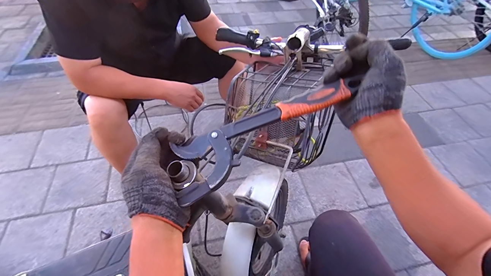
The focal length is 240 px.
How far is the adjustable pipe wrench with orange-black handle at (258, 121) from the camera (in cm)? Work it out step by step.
Endpoints: (172, 151), (358, 78)
Physical size ≈ 29.2 cm
Size in pixels = sqrt((358 - 172)^2 + (151 - 78)^2) = 200 px
Depth = focal length * physical size / size in pixels = 240 * 29.2 / 200 = 35.0 cm
